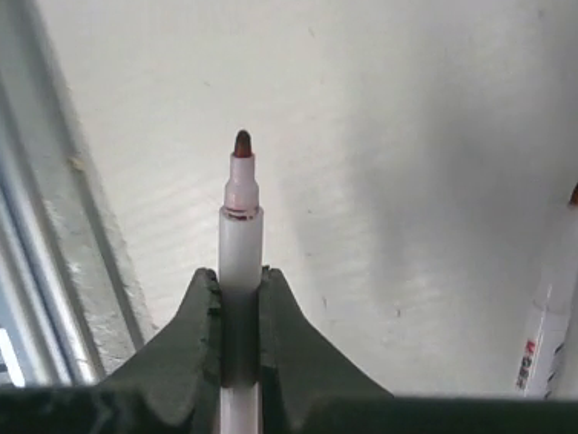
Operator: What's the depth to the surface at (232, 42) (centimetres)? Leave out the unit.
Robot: 19.7
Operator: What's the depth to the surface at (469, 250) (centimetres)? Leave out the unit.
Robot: 18.0
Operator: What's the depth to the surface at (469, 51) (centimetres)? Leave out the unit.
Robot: 16.7
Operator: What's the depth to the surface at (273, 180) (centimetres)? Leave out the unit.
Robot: 20.3
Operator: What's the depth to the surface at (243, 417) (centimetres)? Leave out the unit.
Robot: 12.4
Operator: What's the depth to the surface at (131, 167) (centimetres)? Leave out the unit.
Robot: 22.8
